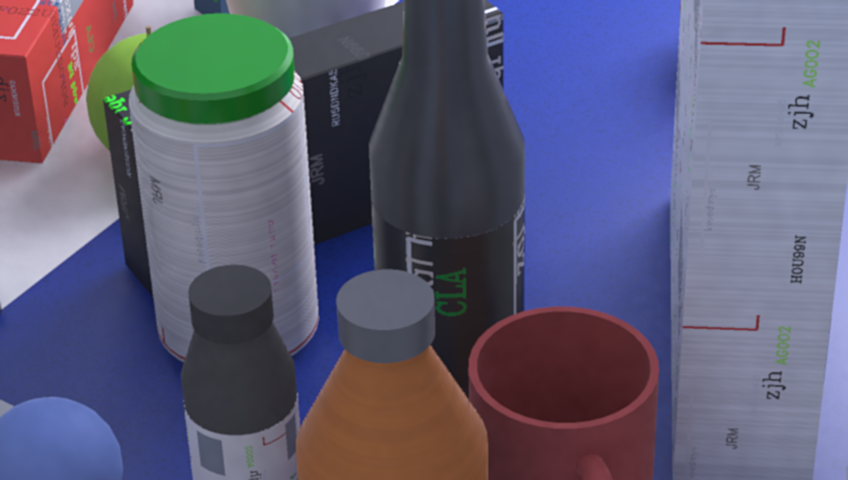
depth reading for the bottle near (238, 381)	762 millimetres
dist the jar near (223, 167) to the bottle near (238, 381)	117 millimetres
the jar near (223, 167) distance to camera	846 millimetres
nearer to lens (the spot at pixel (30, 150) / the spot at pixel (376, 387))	the spot at pixel (376, 387)
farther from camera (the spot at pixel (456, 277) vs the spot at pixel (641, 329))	the spot at pixel (641, 329)
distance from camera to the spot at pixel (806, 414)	825 millimetres
